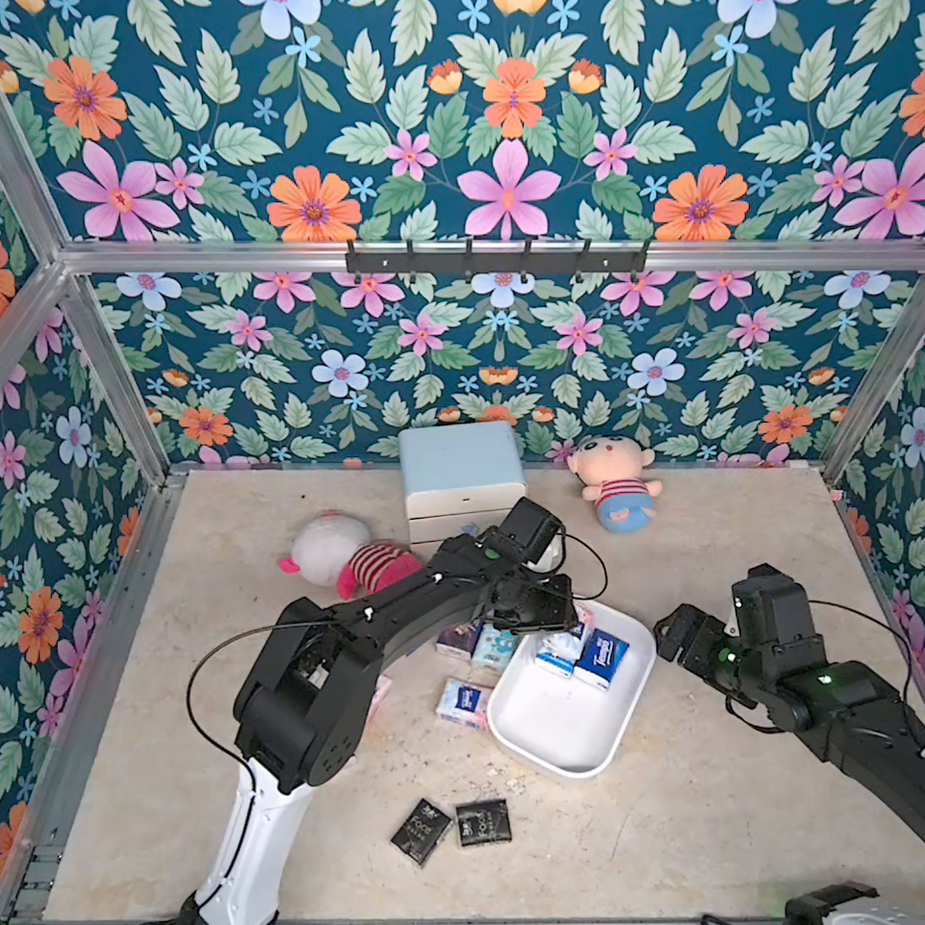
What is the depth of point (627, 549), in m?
1.113
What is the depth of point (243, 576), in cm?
108.8
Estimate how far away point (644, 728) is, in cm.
93.4
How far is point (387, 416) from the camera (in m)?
1.185
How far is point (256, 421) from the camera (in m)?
1.191
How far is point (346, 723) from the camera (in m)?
0.551
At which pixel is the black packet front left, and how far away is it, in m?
(424, 824), 0.830 m
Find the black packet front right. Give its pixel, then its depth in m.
(479, 822), 0.833 m
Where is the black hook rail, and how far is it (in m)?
(410, 263), 0.939 m
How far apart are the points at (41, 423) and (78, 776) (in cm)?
47.0
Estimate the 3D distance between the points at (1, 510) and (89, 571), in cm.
22.1
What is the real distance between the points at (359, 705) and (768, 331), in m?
0.867
